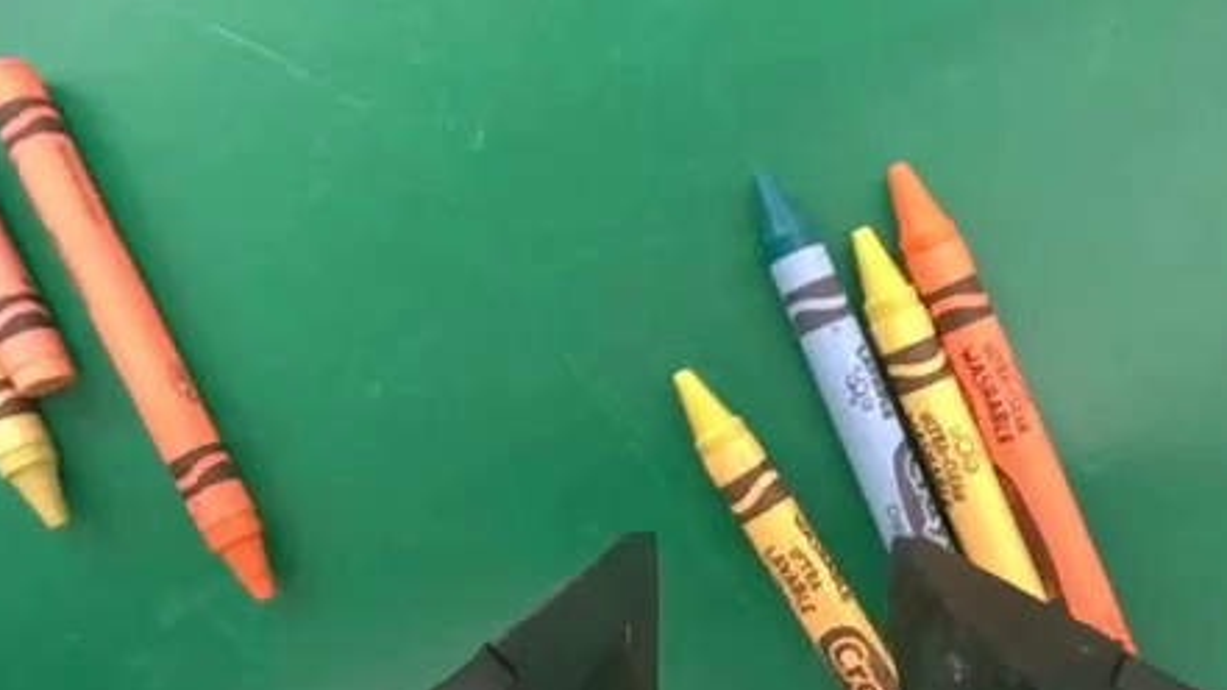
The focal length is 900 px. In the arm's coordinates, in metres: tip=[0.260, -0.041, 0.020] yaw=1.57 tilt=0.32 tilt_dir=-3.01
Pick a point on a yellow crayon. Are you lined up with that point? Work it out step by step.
Yellow crayon: at (777, 535)
Where the gripper would land: (772, 544)
Error right in the picture ≈ 0.001 m
Error up in the picture ≈ 0.001 m
Picture right, in the arm's axes = (cos(yaw), sin(yaw)) = (cos(1.57), sin(1.57)) = (0.001, 1.000)
Picture up, in the arm's axes = (-sin(yaw), cos(yaw)) = (-1.000, 0.001)
Move = error right × picture right + error up × picture up = 0.001 × (0.001, 1.000) + 0.001 × (-1.000, 0.001) = (-0.001, 0.001) m
New position = tip + move = (0.260, -0.041) + (-0.001, 0.001) = (0.259, -0.040) m
Distance to move = √((-0.001)² + 0.001²) = 0.001 m
Lined up (within 0.02 m)? 0.001 < 0.02, so yes
